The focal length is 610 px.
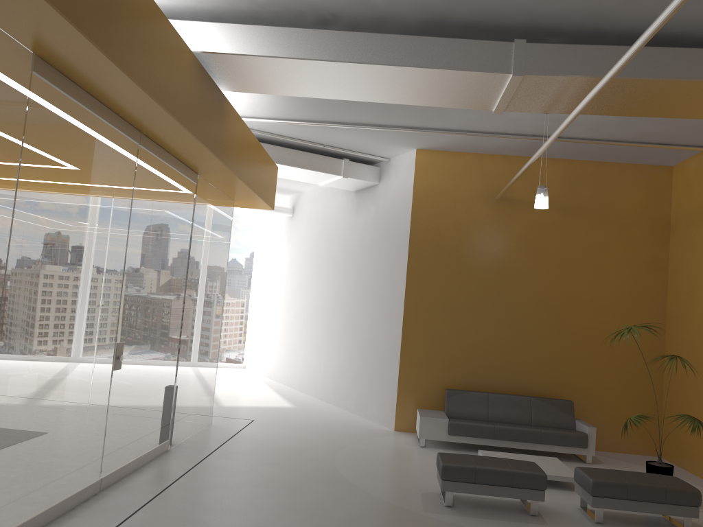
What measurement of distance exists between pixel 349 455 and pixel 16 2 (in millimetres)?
6048

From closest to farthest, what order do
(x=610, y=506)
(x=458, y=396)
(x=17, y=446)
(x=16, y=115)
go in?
(x=16, y=115) < (x=17, y=446) < (x=610, y=506) < (x=458, y=396)

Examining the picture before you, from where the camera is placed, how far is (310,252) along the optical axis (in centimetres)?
1341

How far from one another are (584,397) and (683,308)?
1949 mm

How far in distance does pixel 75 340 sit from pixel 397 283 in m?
5.89

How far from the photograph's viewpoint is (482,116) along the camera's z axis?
26.4ft

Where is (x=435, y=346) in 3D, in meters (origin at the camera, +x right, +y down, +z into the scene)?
(1.32, 1.31, 9.57)

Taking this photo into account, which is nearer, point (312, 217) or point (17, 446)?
point (17, 446)

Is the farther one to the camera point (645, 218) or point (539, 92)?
point (645, 218)

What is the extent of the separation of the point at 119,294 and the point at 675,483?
218 inches

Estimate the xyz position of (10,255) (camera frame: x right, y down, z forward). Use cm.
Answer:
(-219, -5, 391)

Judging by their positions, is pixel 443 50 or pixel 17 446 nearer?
pixel 17 446

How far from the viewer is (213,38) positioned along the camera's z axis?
5615 mm

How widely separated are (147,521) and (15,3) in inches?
149

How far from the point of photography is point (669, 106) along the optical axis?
5.95 meters

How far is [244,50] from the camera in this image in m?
5.59

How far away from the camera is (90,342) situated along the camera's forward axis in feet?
16.6

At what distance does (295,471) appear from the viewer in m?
6.65

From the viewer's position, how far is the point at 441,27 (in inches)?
224

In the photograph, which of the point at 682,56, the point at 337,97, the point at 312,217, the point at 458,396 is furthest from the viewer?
the point at 312,217

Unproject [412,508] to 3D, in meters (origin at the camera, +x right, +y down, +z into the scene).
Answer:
(0.58, 2.30, 5.73)

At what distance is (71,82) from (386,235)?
6584 millimetres

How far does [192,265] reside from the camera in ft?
24.4
